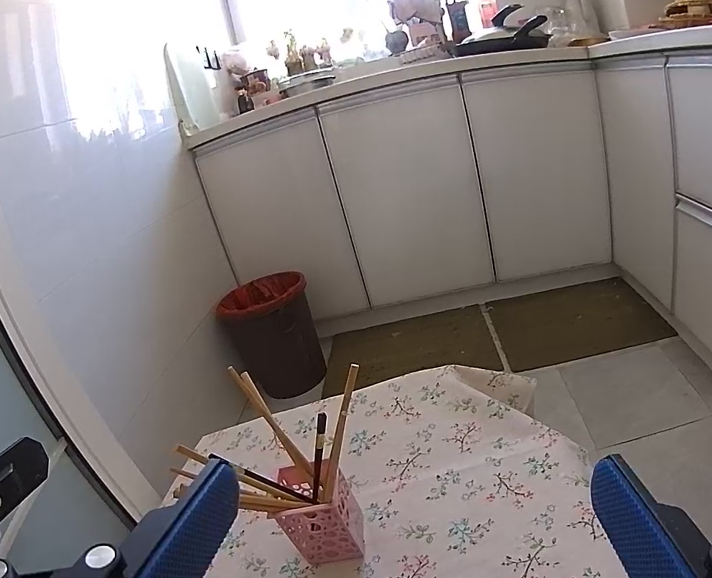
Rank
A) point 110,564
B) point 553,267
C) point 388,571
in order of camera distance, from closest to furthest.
point 110,564, point 388,571, point 553,267

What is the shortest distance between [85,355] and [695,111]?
126.1 cm

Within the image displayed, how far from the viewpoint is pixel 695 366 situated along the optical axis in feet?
2.732

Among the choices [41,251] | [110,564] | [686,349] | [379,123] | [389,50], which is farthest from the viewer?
[389,50]

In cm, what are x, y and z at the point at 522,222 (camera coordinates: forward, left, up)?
(125.8, -49.6, 21.0)

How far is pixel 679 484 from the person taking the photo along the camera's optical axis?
1.922ft

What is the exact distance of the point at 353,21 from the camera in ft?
5.295

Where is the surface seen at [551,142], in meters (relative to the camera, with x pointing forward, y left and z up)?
(1.145, -0.550, 0.442)

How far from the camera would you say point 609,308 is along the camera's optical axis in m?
1.167

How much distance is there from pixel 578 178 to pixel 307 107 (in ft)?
2.679

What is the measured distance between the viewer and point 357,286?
1.398 m

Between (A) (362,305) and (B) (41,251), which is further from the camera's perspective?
(A) (362,305)

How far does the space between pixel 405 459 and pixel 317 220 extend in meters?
0.897

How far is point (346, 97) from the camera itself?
1.158m

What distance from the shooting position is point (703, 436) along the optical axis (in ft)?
2.131

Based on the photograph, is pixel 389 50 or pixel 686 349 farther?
pixel 389 50

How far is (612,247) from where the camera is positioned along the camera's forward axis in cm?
125.4

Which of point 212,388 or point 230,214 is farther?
point 230,214

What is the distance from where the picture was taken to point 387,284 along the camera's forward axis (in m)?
1.388

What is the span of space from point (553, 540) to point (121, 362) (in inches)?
32.29

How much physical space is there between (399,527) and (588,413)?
0.601 m

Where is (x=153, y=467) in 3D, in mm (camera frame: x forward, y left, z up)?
(801, 438, -355)

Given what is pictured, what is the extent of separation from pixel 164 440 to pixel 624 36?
169.1 cm
